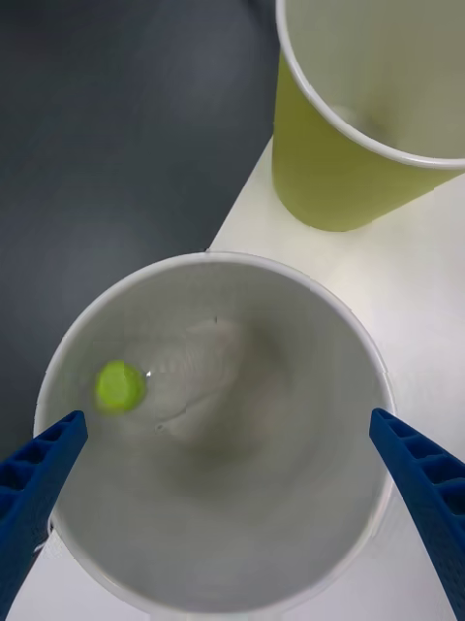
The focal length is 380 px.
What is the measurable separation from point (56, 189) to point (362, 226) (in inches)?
15.29

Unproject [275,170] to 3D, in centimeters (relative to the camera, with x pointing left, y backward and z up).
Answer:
(-5.0, -42.6, 15.9)

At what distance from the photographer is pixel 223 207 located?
1.551ft

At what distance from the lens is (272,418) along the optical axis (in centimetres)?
39.9

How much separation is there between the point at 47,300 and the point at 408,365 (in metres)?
0.446

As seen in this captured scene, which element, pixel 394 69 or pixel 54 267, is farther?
pixel 54 267

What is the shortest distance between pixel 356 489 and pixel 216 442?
0.636 feet

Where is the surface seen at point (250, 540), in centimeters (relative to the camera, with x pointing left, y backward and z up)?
(-1.4, -26.5, -16.0)

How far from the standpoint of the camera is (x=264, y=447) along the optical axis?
385 mm

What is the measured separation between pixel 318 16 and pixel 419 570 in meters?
0.575

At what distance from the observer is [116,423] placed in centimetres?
31.7

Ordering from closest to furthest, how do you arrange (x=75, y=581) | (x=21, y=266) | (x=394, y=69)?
(x=394, y=69) < (x=75, y=581) < (x=21, y=266)

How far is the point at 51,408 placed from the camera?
0.714 feet

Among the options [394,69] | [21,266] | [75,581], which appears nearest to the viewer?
[394,69]

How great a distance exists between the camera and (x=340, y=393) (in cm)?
27.8

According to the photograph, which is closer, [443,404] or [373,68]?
[373,68]

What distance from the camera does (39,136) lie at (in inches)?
19.23

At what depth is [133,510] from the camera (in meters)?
0.267

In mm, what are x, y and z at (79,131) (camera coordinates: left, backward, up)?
(195, -489, 234)

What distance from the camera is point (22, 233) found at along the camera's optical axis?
474 mm

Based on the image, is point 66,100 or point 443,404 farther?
point 66,100

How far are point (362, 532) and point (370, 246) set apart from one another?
340 mm

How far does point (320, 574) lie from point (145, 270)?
0.657 ft
